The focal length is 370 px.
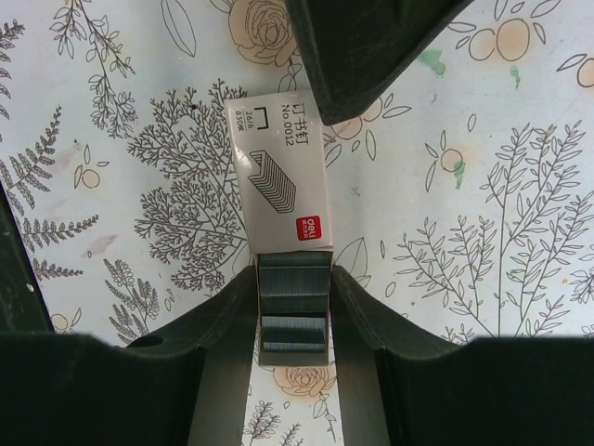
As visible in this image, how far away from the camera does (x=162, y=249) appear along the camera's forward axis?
6.01 inches

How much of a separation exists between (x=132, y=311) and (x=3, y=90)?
100 mm

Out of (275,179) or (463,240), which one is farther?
(463,240)

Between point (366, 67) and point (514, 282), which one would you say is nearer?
point (366, 67)

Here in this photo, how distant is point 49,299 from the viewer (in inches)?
6.46

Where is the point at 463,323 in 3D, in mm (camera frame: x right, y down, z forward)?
(72, 42, 157)

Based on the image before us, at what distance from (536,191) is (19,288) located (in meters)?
0.223

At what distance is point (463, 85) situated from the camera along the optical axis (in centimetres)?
12.6

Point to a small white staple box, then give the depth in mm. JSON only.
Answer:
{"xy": [278, 172], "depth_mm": 123}

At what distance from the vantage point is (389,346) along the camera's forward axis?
0.070m

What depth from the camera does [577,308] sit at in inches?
5.99

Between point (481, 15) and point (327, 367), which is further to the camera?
point (327, 367)

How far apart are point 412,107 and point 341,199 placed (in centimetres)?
4.2

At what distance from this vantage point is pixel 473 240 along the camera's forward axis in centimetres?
14.4

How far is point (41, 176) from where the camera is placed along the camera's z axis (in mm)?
145

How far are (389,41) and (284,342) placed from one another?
112 millimetres

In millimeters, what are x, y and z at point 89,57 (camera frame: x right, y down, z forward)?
(-74, -61, 129)

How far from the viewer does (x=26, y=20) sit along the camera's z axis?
0.414 feet
